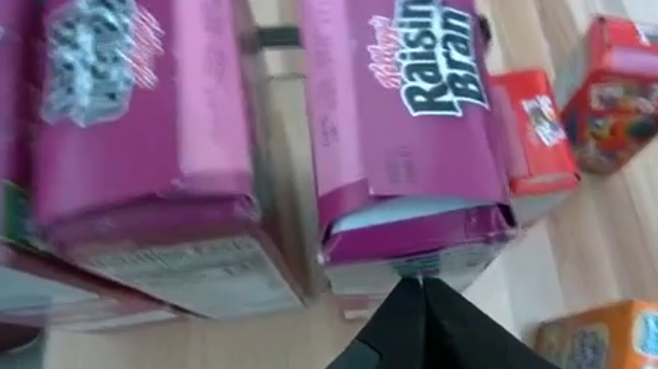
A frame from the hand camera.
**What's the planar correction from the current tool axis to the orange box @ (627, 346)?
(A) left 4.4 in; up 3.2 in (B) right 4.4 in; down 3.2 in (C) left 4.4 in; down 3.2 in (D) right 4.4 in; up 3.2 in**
B

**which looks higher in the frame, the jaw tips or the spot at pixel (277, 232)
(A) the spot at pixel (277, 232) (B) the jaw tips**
A

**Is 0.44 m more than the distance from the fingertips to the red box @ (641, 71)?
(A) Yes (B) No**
A

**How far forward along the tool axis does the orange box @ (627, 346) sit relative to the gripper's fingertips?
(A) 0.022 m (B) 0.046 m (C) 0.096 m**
C

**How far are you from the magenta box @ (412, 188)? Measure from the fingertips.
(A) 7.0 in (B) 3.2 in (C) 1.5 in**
C

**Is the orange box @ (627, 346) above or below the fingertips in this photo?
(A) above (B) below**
B

